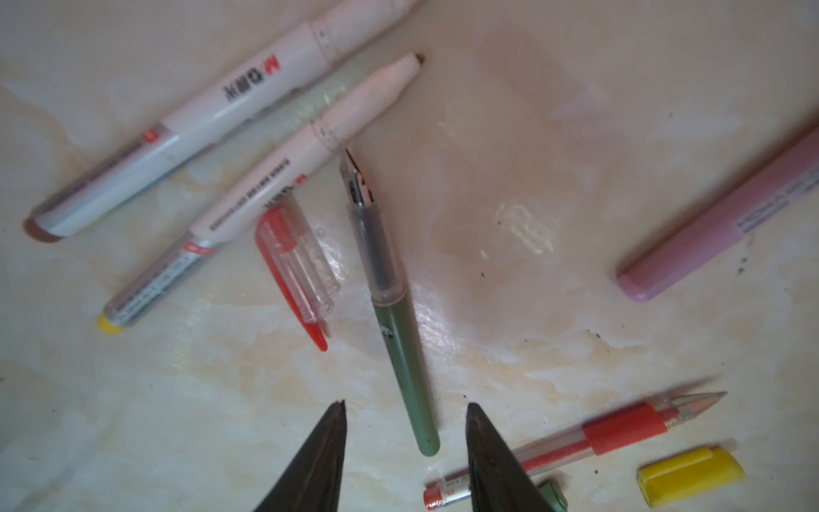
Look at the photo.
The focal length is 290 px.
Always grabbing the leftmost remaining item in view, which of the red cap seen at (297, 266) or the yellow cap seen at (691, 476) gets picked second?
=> the yellow cap
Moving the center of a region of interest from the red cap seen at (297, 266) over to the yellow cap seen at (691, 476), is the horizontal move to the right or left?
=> right
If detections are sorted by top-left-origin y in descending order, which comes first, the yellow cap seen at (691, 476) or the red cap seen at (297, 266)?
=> the yellow cap
